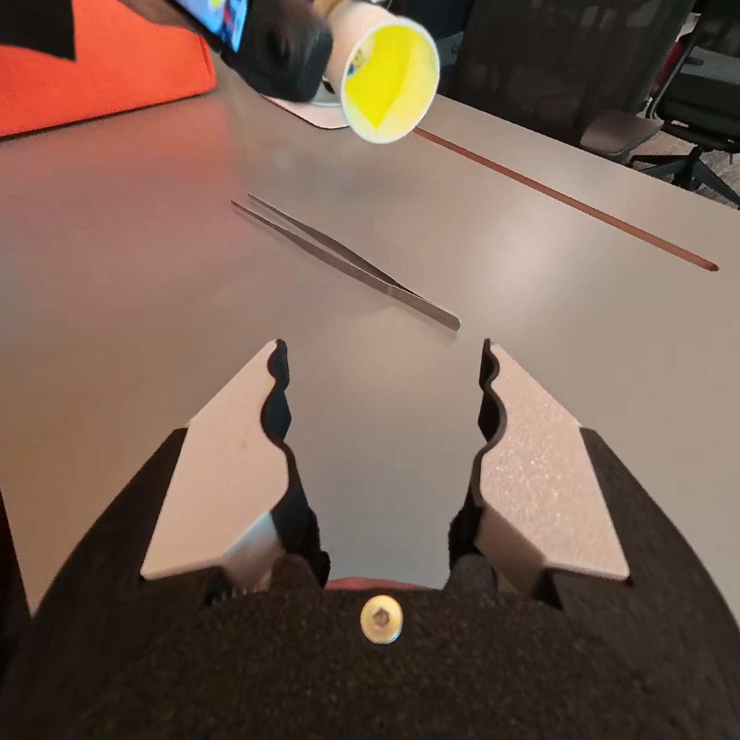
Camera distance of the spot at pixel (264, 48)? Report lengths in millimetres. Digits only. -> 206
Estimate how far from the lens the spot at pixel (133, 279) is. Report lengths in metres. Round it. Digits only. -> 0.33
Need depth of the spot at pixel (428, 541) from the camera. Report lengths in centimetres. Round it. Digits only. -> 19
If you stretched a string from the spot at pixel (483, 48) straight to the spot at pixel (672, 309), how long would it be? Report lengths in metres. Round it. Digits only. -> 0.91
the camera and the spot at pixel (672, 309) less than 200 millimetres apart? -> no
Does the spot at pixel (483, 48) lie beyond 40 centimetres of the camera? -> yes
